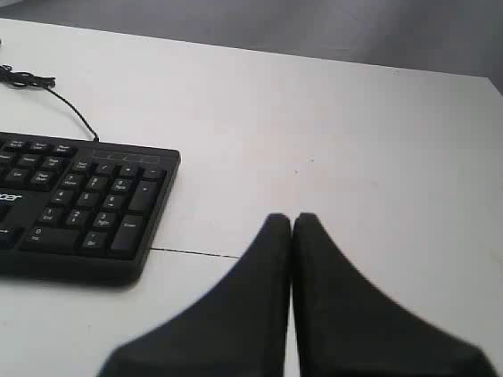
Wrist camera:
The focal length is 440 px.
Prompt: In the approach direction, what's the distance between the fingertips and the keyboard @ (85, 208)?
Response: About 190 mm.

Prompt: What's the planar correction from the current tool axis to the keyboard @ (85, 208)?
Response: 146 mm to the left, 84 mm down.

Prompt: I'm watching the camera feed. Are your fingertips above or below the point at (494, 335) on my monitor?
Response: Above.

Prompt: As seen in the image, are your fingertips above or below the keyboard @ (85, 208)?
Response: Below.

